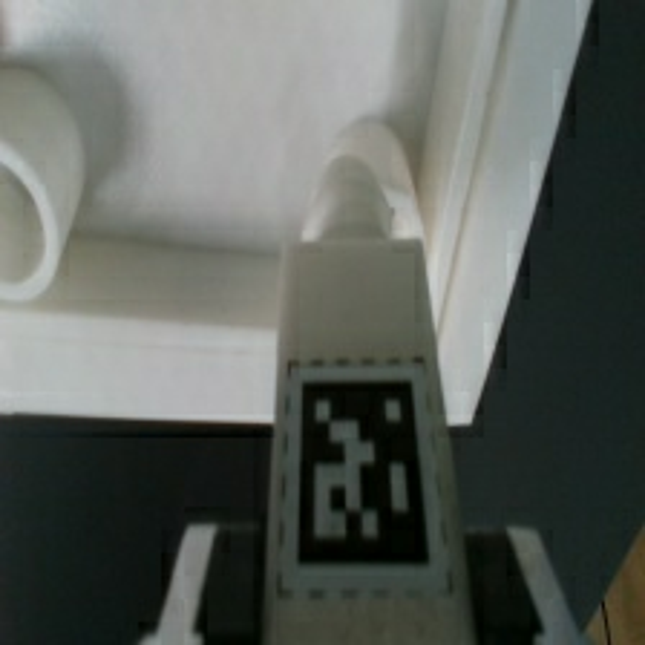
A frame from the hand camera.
What's the depth to the surface at (246, 441)? Tell me briefly.
=> Around 21.6 cm.
which of the surface at (626, 321) and the surface at (182, 84) does the camera see from farther away
Tell me briefly.
=> Looks like the surface at (626, 321).
Find the distance between the surface at (462, 257) and the surface at (511, 197). Answer in a sentence.
=> I get 1.8 cm.
How far do you reckon the surface at (182, 84) is from the surface at (588, 116)? Tell me briefly.
=> Approximately 14.6 cm.
Under 9.2 cm from the camera, the surface at (588, 116)? (yes/no)
=> No
How far does the camera sit from the surface at (462, 257)? Answer in a sentence.
=> It's 15.3 cm away.
